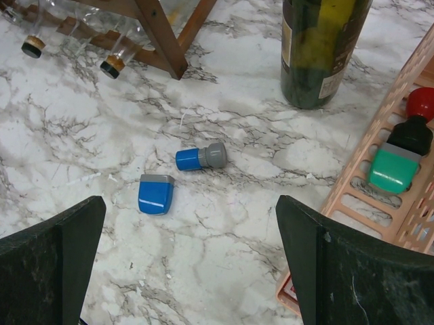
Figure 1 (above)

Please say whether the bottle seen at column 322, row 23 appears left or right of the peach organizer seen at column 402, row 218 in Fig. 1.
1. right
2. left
2
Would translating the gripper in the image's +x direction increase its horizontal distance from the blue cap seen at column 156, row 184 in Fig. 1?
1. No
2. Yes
2
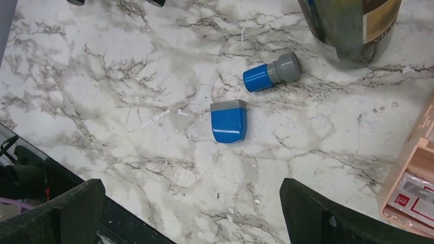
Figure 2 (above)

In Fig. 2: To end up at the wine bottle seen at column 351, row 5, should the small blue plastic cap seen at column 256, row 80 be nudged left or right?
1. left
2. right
2
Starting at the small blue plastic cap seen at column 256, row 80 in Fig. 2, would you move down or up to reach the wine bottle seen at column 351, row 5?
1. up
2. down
1
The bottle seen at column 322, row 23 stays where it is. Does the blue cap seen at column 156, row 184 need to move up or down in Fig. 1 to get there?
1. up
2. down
1
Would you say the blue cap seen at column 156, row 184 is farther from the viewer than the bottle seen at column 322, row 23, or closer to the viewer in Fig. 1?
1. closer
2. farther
2
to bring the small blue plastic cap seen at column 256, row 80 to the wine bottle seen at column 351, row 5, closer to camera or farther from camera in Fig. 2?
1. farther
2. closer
2
